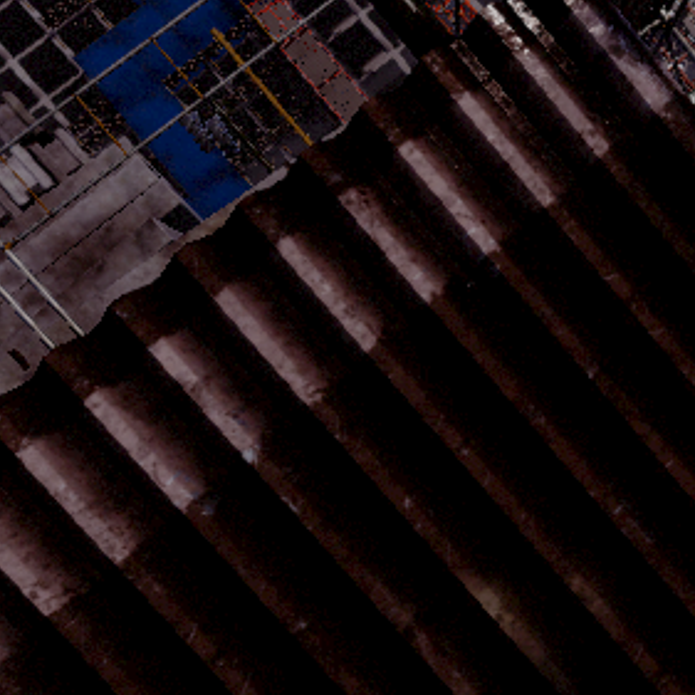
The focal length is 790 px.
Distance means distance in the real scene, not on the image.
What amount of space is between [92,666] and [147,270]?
271 cm

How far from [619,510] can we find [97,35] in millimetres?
82205

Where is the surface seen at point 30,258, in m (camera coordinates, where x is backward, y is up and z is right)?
(-8.74, 0.81, -2.97)

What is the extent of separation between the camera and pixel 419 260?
522 cm

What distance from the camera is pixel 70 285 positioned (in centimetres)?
858

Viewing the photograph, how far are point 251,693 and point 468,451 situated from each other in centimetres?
202

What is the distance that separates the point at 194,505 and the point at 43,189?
486cm

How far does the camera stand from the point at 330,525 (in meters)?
5.05

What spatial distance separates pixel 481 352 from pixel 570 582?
1606 mm

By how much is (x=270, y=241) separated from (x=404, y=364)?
1.13m

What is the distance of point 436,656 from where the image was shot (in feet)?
16.0

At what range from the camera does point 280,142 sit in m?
66.3

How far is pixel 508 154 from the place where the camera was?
5.21 m

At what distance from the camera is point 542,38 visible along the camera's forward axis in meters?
5.42

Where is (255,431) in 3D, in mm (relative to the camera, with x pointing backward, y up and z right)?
(-5200, -555, -528)

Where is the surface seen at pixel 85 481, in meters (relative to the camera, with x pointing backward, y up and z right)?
(-5.28, -0.86, -1.55)

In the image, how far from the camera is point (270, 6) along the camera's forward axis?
218ft

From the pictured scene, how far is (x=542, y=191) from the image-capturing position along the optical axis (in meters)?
5.16
